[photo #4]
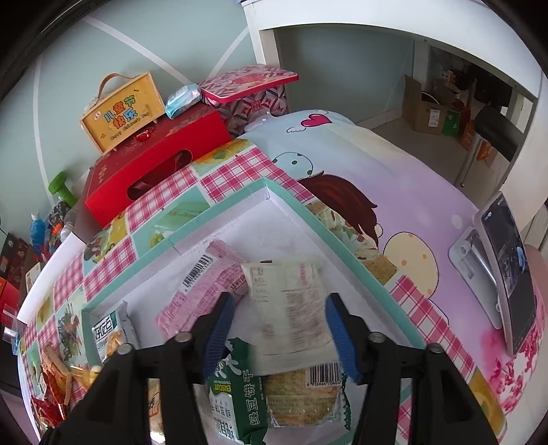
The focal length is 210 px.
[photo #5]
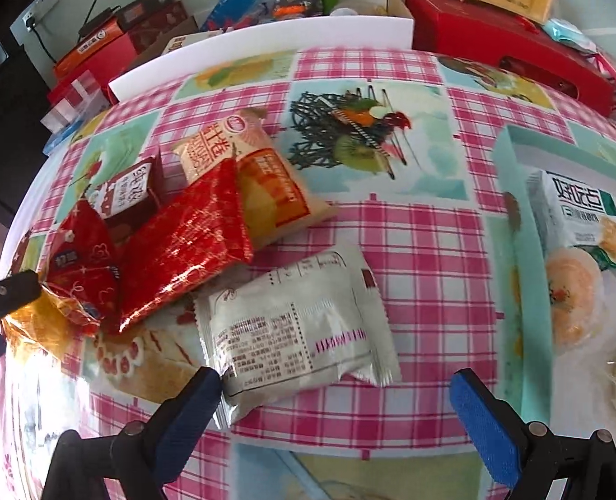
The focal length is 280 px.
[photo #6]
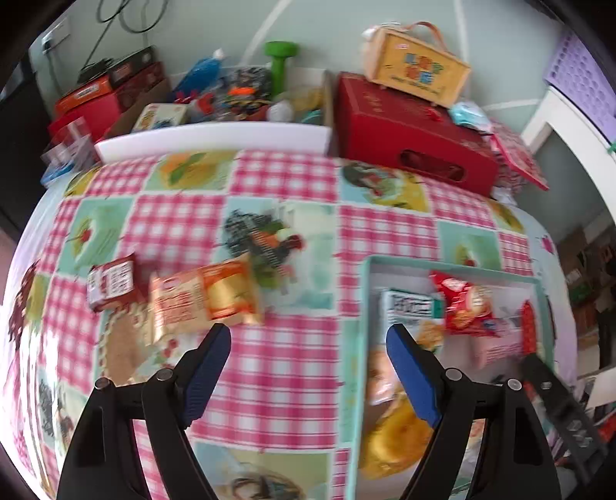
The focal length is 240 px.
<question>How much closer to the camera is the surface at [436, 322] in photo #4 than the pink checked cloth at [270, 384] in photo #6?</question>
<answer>0.045 meters</answer>
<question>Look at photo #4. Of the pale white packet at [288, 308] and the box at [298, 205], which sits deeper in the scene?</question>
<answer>the box</answer>
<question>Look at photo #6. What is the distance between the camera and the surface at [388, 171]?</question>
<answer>0.293 meters</answer>
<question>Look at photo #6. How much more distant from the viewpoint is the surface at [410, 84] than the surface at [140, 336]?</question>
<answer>0.175 meters</answer>
